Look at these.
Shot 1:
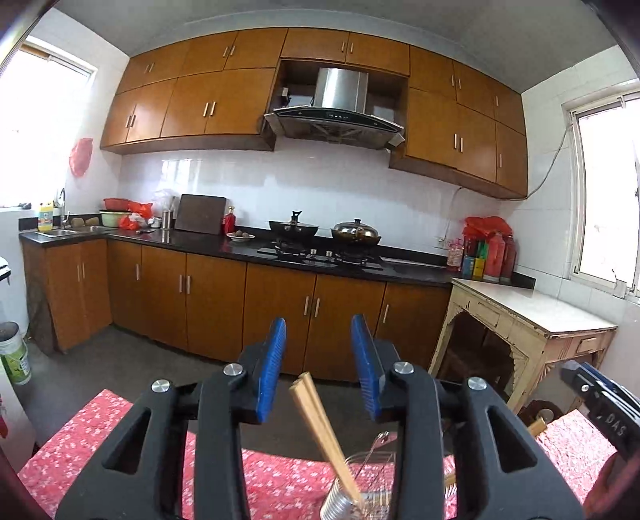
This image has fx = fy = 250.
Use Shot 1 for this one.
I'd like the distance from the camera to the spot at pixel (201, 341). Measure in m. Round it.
1.3 meters
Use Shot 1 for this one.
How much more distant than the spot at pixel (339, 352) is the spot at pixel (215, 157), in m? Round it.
0.4 meters
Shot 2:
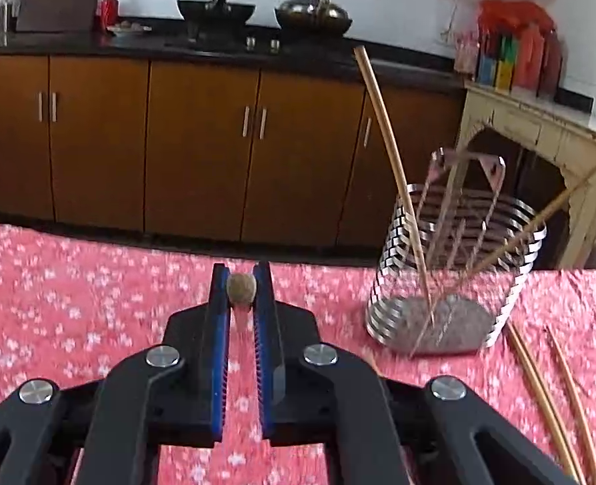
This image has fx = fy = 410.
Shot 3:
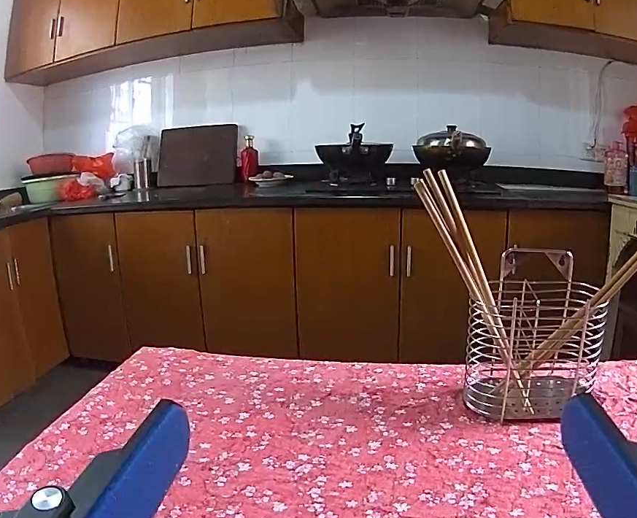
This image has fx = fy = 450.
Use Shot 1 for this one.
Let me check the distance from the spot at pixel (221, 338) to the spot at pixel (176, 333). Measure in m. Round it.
0.3 meters
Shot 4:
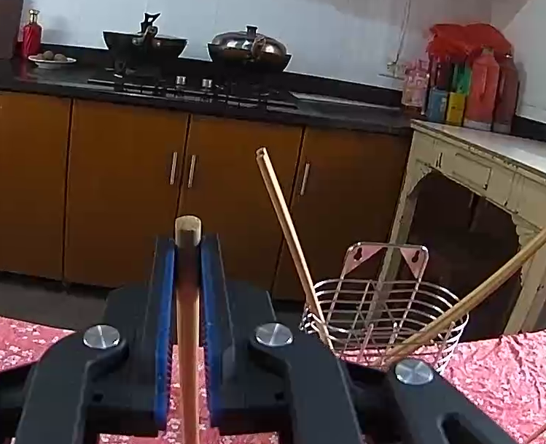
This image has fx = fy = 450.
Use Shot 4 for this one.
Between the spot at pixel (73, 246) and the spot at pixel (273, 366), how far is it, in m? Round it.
1.4 meters
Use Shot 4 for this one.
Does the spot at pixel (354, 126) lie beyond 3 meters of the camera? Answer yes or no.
no
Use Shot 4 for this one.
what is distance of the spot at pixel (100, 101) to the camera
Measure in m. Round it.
1.2 meters
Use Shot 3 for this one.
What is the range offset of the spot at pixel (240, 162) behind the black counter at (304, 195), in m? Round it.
0.5 meters
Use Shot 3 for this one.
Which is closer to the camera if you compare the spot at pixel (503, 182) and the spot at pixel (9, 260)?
the spot at pixel (9, 260)
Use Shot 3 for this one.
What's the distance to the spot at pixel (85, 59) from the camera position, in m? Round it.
1.8 meters
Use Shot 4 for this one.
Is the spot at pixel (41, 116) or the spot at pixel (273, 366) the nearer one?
the spot at pixel (273, 366)
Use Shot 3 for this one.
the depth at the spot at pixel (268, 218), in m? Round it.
1.5 meters
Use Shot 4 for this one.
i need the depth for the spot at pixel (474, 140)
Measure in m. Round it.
1.1 meters
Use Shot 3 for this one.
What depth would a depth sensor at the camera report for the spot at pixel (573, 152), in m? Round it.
1.8 meters
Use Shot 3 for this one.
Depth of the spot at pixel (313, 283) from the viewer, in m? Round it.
1.5 meters
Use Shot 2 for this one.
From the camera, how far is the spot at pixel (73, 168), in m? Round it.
1.3 meters
